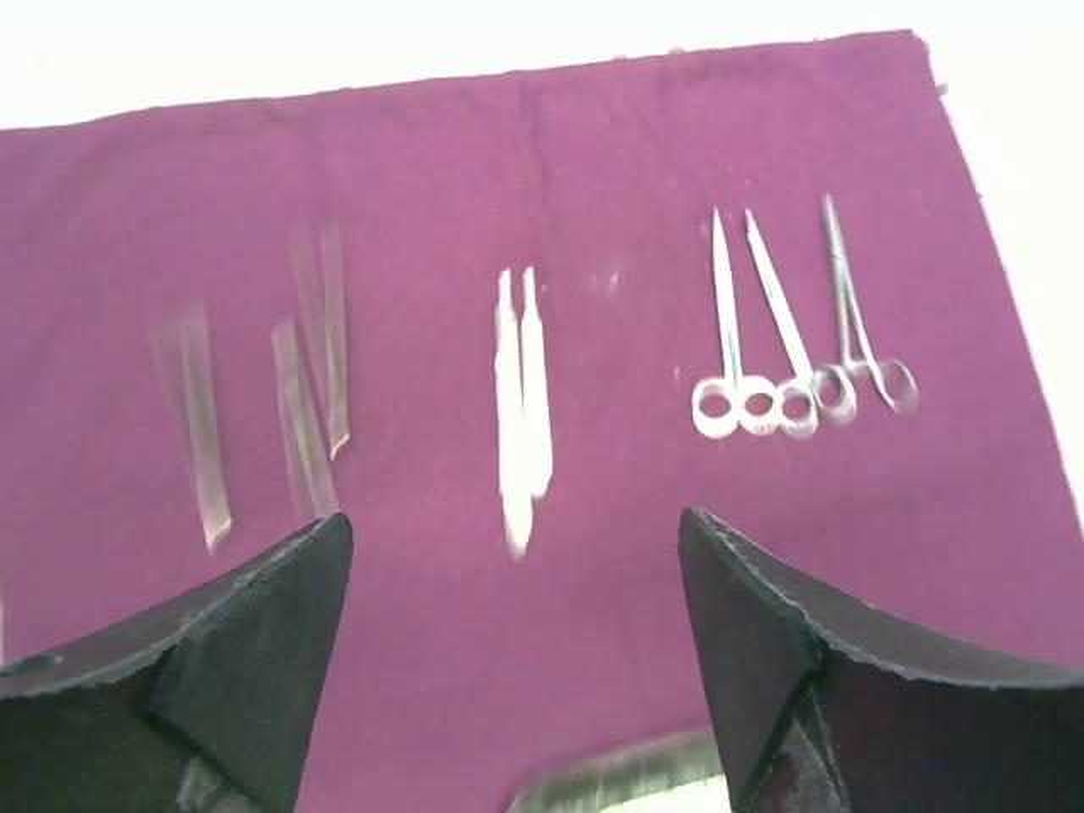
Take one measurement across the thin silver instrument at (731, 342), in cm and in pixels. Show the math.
Actual size ≈ 12.3 cm
Edges: (723, 227), (738, 426)
Size in pixels = √((738 − 723)² + (426 − 227)²) = 200 px
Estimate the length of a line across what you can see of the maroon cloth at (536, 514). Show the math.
Actual size ≈ 39.4 cm
Edges: (491, 78), (562, 762)
Size in pixels = √((562 − 491)² + (762 − 78)²) = 688 px
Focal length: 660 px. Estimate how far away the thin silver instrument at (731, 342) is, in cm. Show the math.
Depth = focal length × actual size / size in pixels = 660 × 12.3 / 200 = 40.6 cm
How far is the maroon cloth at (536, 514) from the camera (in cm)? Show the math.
Depth = focal length × actual size / size in pixels = 660 × 39.4 / 688 = 37.8 cm
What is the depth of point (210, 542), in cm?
34.1
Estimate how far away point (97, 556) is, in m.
0.33
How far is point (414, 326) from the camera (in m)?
0.37
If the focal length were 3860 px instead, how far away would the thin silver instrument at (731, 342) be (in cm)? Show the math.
Depth = focal length × actual size / size in pixels = 3860 × 12.3 / 200 = 237.4 cm
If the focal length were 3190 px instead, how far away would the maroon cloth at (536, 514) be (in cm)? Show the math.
Depth = focal length × actual size / size in pixels = 3190 × 39.4 / 688 = 182.7 cm
